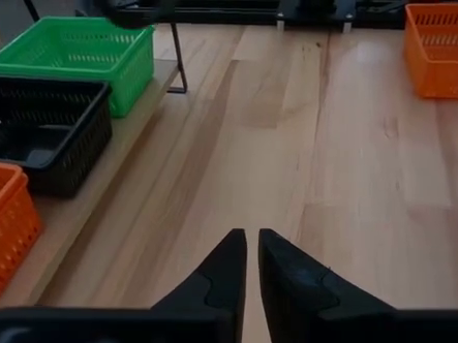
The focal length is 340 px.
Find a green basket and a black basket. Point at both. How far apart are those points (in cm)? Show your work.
Green basket: pixel (71, 47), depth: about 42.6 cm
Black basket: pixel (32, 123), depth: about 36.1 cm
Difference in the image plane: about 11.2 cm
Depth difference = 42.6 - 36.1 = 6.5 cm
Total distance = sqrt(difference in the image plane^2 + depth difference^2) = sqrt(11.2^2 + 6.5^2) = 12.9 cm
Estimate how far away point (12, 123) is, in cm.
36.4
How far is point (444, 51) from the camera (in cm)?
48.2
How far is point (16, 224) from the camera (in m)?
0.241
